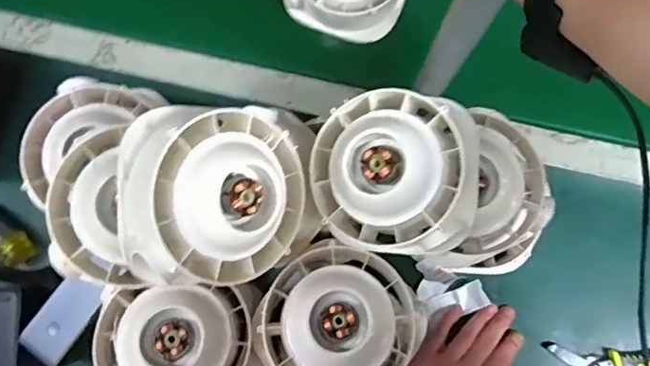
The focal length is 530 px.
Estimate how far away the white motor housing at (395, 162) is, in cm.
44.7
